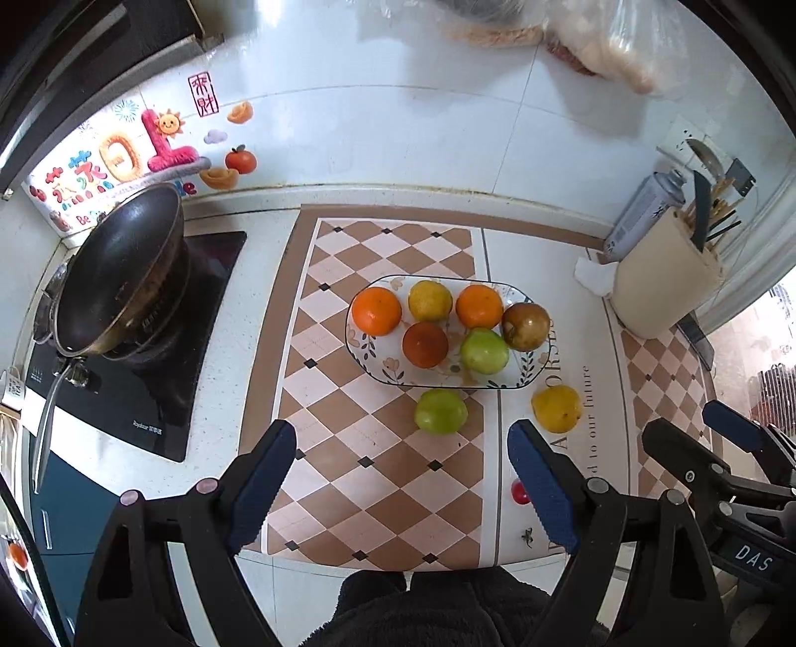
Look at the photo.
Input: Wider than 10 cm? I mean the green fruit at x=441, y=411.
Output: No
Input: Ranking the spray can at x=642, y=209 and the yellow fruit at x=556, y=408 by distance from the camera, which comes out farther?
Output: The spray can
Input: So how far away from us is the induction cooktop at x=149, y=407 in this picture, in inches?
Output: 13.5 in
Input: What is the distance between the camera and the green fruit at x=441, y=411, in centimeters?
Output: 32.7 cm
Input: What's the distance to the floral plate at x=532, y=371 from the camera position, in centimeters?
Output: 37.7 cm
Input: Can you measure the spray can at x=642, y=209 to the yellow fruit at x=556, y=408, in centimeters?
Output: 40.0 cm
